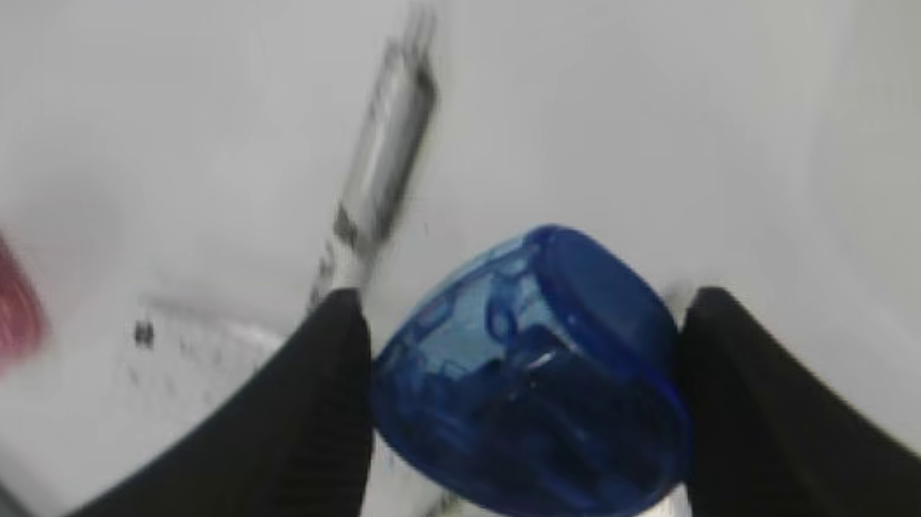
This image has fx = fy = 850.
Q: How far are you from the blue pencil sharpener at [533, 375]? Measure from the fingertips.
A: 1.9 cm
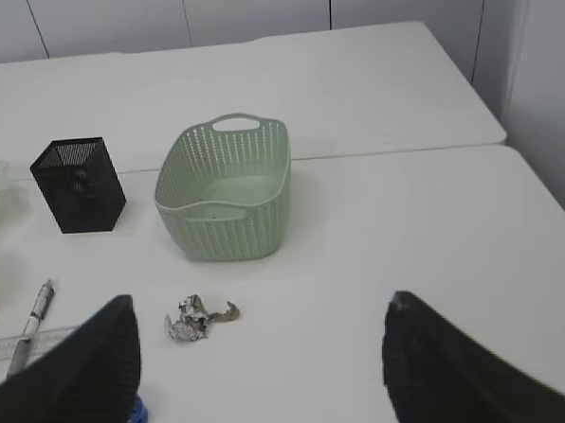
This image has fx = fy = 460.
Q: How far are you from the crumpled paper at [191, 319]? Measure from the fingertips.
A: 37.2 cm
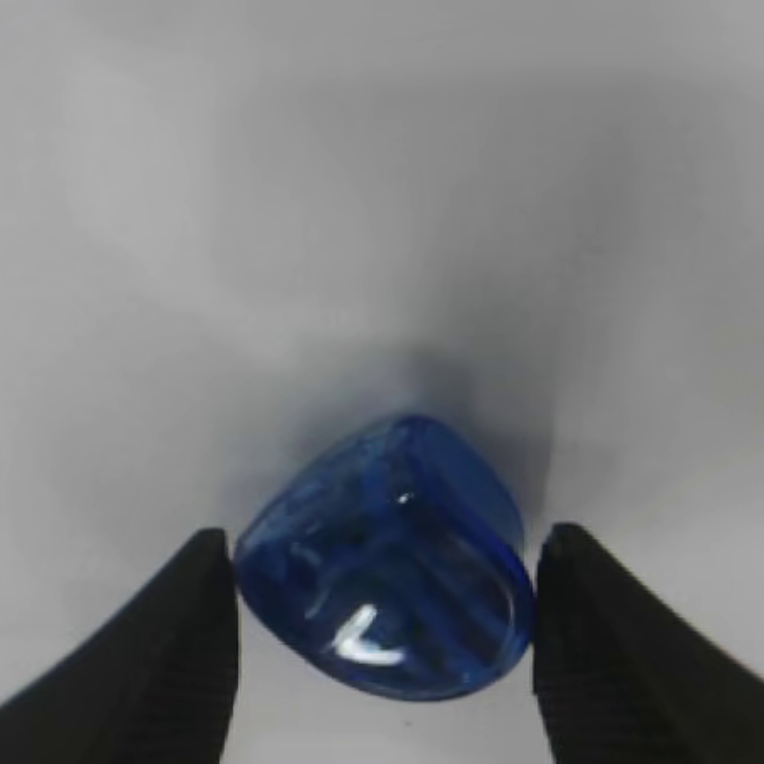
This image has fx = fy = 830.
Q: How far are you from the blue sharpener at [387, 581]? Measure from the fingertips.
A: 0.6 cm
